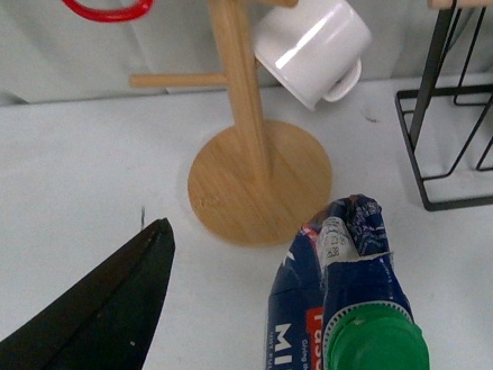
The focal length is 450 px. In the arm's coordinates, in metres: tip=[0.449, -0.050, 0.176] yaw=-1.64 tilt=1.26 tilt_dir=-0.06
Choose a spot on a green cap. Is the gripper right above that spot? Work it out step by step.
Green cap: at (375, 359)
Going straight down, the gripper lands at: (334, 303)
Offset right in the image ≈ 0.011 m
Offset up in the image ≈ -0.015 m
Image right, in the arm's axes = (cos(yaw), sin(yaw)) = (cos(-1.64), sin(-1.64)) = (-0.069, -0.998)
Image up, in the arm's axes = (-sin(yaw), cos(yaw)) = (0.998, -0.069)
Move = offset right * image right + offset up * image up = 0.011 * (-0.069, -0.998) + (-0.015) * (0.998, -0.069) = (-0.016, -0.010) m
Goal = tip + move = (0.449, -0.050) + (-0.016, -0.010) = (0.433, -0.060) m
Length of the move = sqrt((-0.016)^2 + (-0.010)^2) = 0.019 m
Lined up (within 0.02 m)? 0.019 < 0.02, so yes
